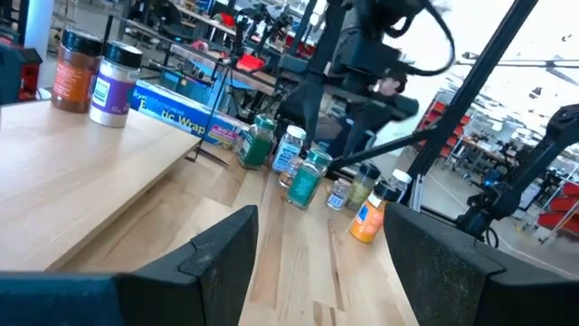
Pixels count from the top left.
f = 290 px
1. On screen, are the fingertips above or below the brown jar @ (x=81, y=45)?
below
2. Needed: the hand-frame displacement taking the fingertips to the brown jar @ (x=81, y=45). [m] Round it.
left 0.28 m; up 0.07 m; forward 0.30 m
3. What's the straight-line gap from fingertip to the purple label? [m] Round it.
0.40 m
